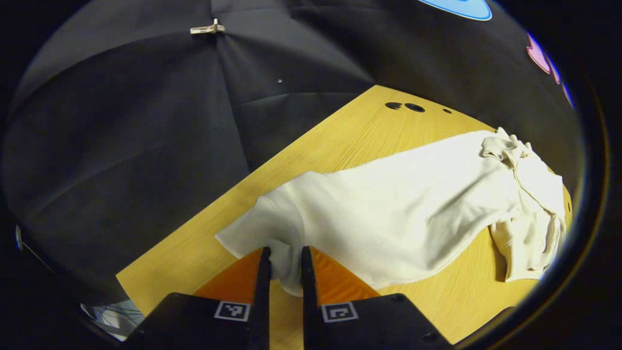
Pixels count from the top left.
Q: Depth reading at the wooden desk at (326,141), in cm?
A: 27.8 cm
Q: The point at (279,61) is further than the point at (135,85) by how much, in cm?
A: 19.0 cm
Q: Please tell me the depth of the point at (399,120) as seen from the camera. In cm, please.
A: 34.7 cm
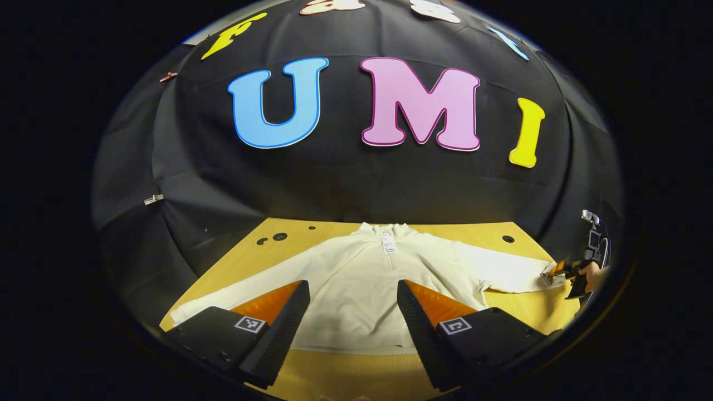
Q: Depth reading at the black cloth wall at (356,184), in cm?
A: 53.6 cm
Q: The small tag at (388,243) is further than the cream-white garment at (362,284) by how much, in cm?
A: 15.8 cm
Q: Please tell me the depth of the yellow wooden table at (490,231) as seen from the camera. In cm, please.
A: 53.2 cm
